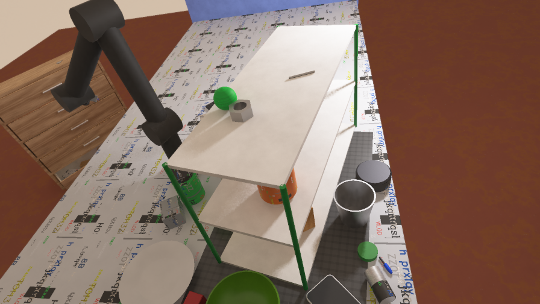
Calculate the distance from the box at pixel (172, 212) to the ball at pixel (224, 98). Answer in centimetres. -> 37.4 centimeters
Is the ball at pixel (224, 98) farther from the camera than the box at pixel (172, 212), or is it the other way around? -> The box
distance from camera to the spot at pixel (163, 284)? Answer in centimetres. -> 69.2 centimeters
Tell me how far into the scene the battery at pixel (379, 285) sits, measured from the camera. Answer in centimetres. -> 58.2 centimeters
